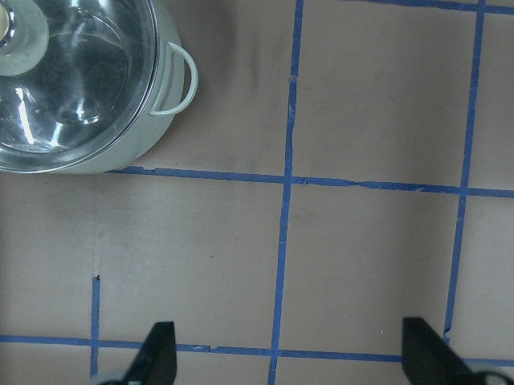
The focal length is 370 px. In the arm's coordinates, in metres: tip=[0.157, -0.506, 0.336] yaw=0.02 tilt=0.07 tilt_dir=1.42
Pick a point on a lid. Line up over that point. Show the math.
Lid: pixel (79, 58)
Where the gripper would land: (266, 230)
Error right in the image ≈ -0.208 m
Error up in the image ≈ 0.207 m
Image right, in the arm's axes = (cos(yaw), sin(yaw)) = (cos(0.02), sin(0.02)) = (1.000, 0.020)
Image up, in the arm's axes = (-sin(yaw), cos(yaw)) = (-0.020, 1.000)
Move = error right * image right + error up * image up = -0.208 * (1.000, 0.020) + 0.207 * (-0.020, 1.000) = (-0.212, 0.203) m
New position = tip + move = (0.157, -0.506) + (-0.212, 0.203) = (-0.055, -0.303) m
Length of the move = sqrt((-0.212)^2 + 0.203^2) = 0.294 m
Lined up to begin with (within 0.02 m)? 0.294 >= 0.02, so no
